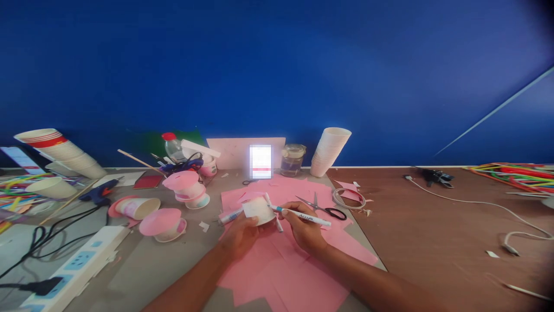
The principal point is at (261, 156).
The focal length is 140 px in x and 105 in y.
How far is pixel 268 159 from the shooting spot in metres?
0.477

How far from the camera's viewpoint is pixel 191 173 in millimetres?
341

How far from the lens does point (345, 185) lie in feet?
1.548

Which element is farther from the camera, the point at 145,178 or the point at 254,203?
the point at 145,178

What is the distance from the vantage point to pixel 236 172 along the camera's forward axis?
0.542m

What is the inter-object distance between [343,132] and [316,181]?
0.236 m

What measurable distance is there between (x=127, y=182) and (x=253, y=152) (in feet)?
1.588

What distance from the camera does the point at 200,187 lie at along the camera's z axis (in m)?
0.375

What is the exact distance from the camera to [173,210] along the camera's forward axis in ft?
1.069

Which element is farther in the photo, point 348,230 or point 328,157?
point 328,157

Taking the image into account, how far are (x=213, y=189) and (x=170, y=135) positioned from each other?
257mm

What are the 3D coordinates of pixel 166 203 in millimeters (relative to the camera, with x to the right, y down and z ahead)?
(-288, 190, 418)

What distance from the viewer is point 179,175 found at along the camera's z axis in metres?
0.326

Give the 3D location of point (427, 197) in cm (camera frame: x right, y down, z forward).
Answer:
(51.3, 17.2, 42.7)

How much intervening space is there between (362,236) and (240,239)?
28.7cm

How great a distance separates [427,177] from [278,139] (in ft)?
1.903

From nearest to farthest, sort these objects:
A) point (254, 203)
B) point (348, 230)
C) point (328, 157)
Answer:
point (254, 203) < point (348, 230) < point (328, 157)

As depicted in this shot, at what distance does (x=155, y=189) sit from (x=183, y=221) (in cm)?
20.9

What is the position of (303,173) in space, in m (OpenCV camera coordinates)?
(0.164, 0.090, 0.537)

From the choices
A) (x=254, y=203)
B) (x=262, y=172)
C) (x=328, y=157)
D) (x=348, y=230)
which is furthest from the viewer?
(x=262, y=172)

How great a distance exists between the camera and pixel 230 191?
45.1 cm

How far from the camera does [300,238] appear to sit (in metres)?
0.246
